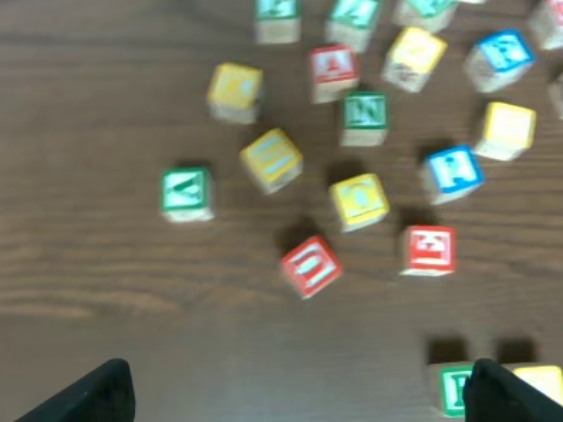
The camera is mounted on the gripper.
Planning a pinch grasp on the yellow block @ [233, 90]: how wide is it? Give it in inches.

approximately 1.4 in

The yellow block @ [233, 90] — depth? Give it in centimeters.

approximately 33.3 cm

